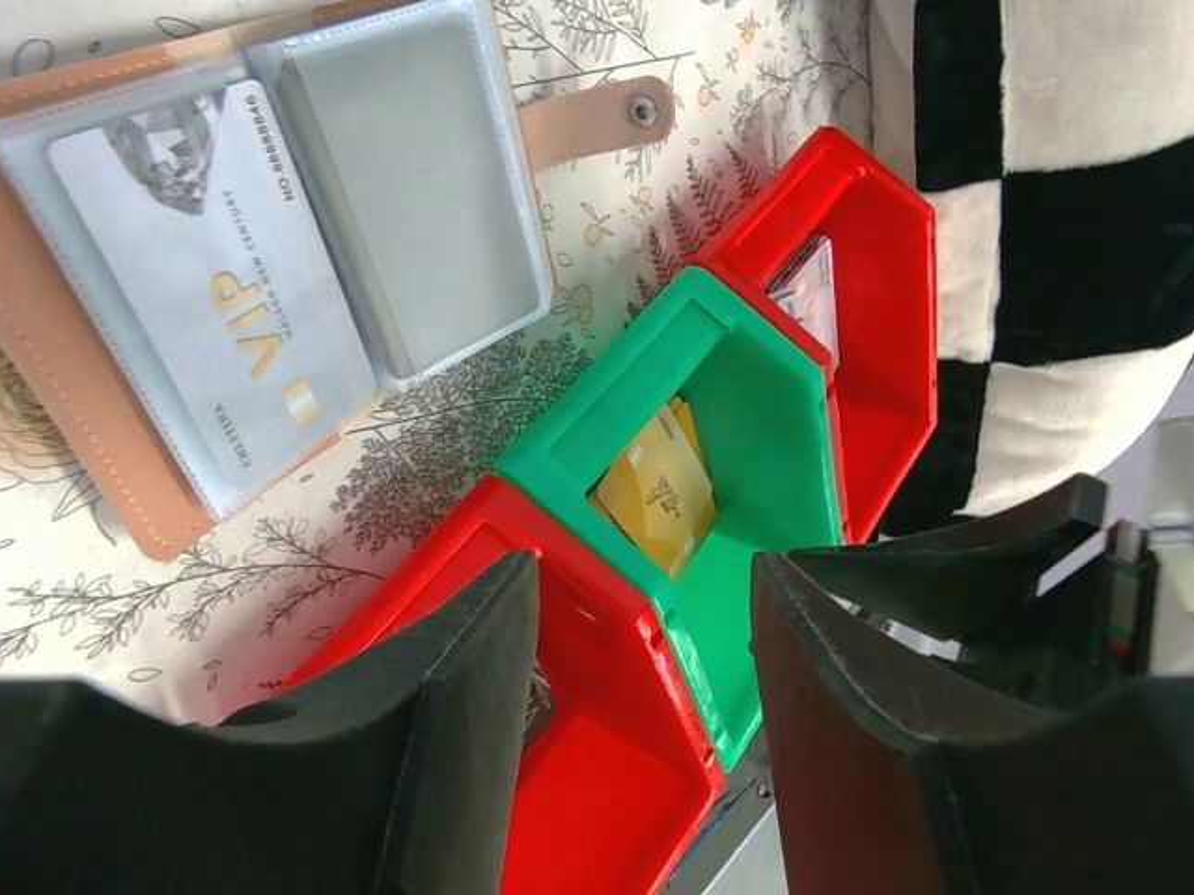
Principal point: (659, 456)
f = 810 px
Operator: camera frame is x right, y up, z forward. where is the white credit card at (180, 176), in centimeters?
Robot: (-10.5, 6.1, 17.4)
